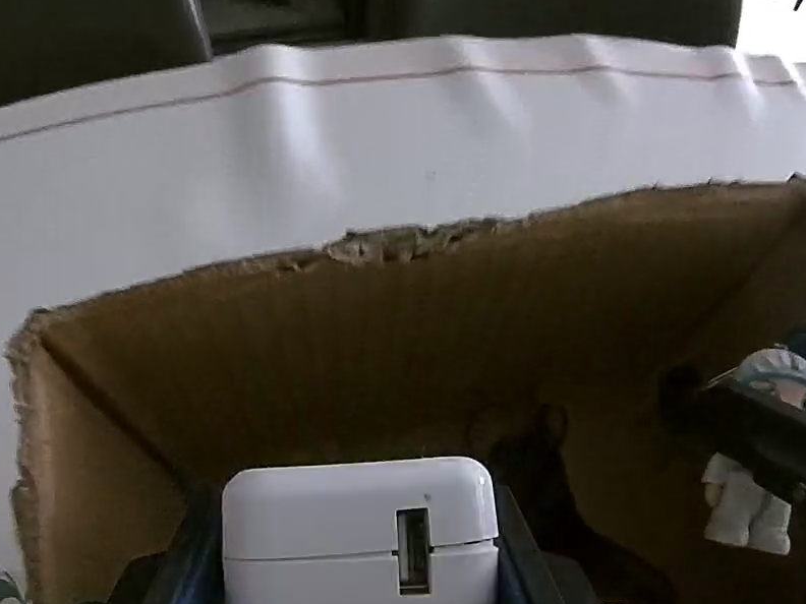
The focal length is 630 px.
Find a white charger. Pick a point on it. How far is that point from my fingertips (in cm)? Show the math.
Where the fingertips would meet: at (349, 508), depth ≈ 13.1 cm
White charger: at (349, 551), depth ≈ 8.5 cm
Ahead = object depth − fingertip depth = 8.5 − 13.1 = -4.6 cm
Right of the fingertips ≈ 0.0 cm
Down from the fingertips ≈ -0.6 cm
Distance = √(ahead² + right² + down²) = √((-4.6)² + 0.0² + (-0.6)²) = 4.6 cm
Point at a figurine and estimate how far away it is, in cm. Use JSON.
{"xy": [751, 515], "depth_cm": 12.0}
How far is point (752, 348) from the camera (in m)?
0.203
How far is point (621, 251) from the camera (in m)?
0.155
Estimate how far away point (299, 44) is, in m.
1.343
